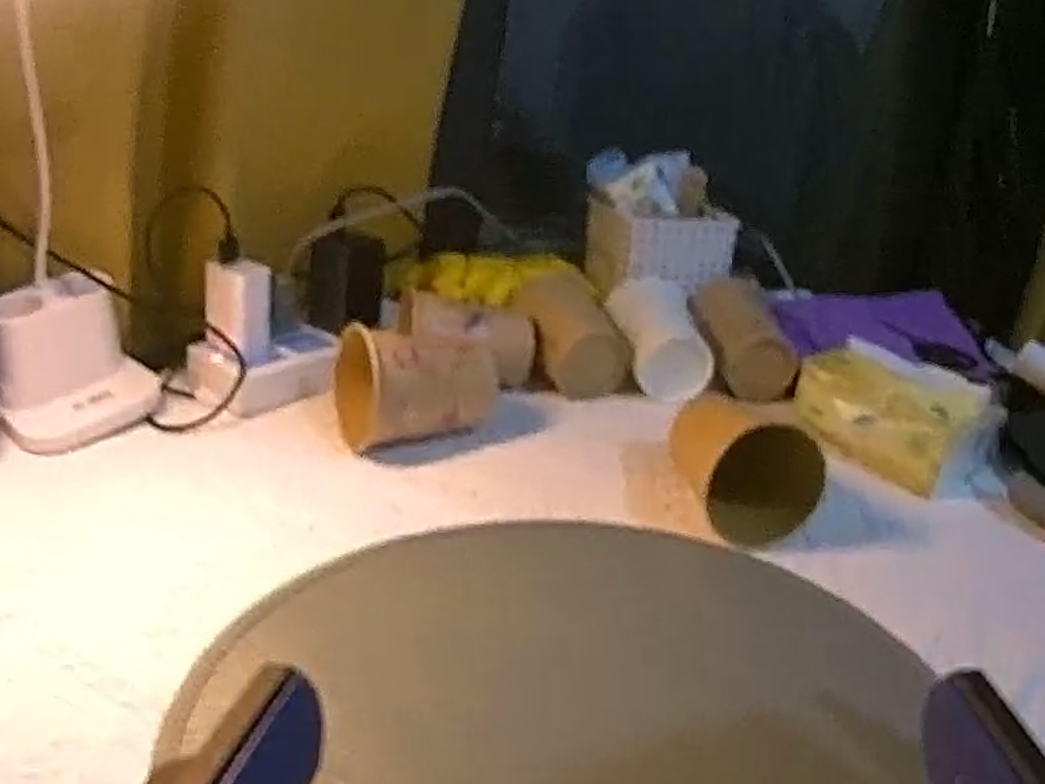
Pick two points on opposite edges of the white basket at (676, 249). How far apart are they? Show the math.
Physical size ≈ 11.9 cm
Opposite edges: (587, 246), (733, 260)
Apparent size = √((733 − 587)² + (260 − 246)²) = 147 px
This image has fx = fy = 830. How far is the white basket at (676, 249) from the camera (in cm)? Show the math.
Depth = focal length × physical size / apparent size = 830 × 11.9 / 147 = 67.2 cm
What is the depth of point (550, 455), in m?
0.491
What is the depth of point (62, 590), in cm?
30.2
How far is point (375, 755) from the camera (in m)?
0.264
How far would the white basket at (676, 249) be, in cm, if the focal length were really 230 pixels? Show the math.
Depth = focal length × physical size / apparent size = 230 × 11.9 / 147 = 18.6 cm
